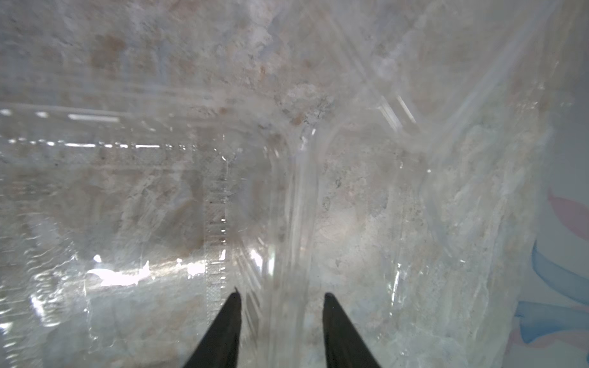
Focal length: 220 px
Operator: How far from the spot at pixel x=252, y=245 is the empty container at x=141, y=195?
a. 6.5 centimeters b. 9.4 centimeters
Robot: a.
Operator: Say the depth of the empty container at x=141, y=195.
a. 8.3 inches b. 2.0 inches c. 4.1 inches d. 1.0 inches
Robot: c.
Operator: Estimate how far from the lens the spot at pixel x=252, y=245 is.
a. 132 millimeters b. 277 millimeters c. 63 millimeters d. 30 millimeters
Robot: a.
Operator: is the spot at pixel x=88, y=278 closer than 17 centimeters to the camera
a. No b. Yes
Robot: b.
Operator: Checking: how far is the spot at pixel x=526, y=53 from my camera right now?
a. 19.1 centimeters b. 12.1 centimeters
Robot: a.
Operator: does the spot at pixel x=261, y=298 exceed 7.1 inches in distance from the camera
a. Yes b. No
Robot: b.
